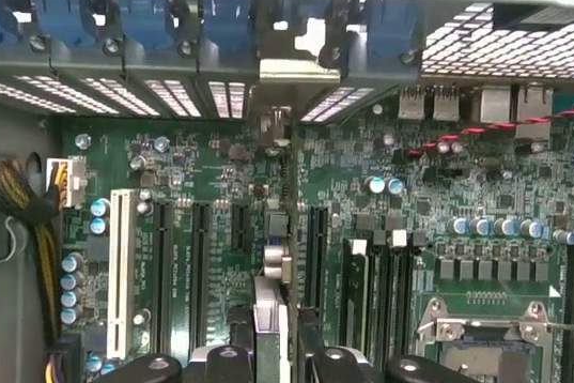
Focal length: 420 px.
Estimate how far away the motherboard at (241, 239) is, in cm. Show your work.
Actual size ≈ 27.1 cm
Edges: (62, 228), (567, 261)
Size in pixels = √((567 − 62)² + (261 − 228)²) = 506 px
Distance = focal length × actual size ÷ size in pixels = 420 × 27.1 ÷ 506 = 22.5 cm
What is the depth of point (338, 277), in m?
0.223
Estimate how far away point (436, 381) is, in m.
0.092
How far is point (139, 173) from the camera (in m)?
0.221
